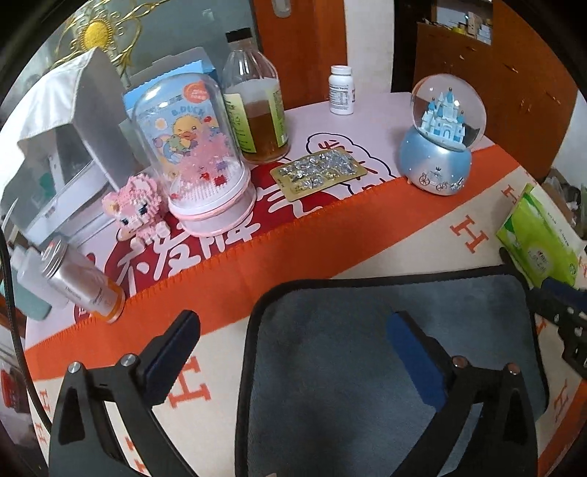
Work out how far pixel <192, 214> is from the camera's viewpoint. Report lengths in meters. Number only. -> 0.22
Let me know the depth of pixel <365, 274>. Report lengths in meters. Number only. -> 0.20
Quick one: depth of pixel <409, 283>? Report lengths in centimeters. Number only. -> 18
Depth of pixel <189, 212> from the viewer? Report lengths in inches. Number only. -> 9
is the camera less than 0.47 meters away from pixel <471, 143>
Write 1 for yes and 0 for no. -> 1
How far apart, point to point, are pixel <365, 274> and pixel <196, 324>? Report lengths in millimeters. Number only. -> 154
